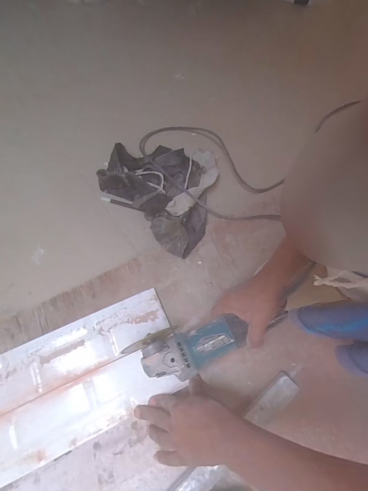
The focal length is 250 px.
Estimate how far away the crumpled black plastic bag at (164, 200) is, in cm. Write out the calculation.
Opposite edges: (96, 175), (218, 175)
Real size ≈ 27.7 cm
Apparent size = 218 - 96 = 122 px
Distance from the camera = focal length · real size / apparent size = 250 · 27.7 / 122 = 56.8 cm
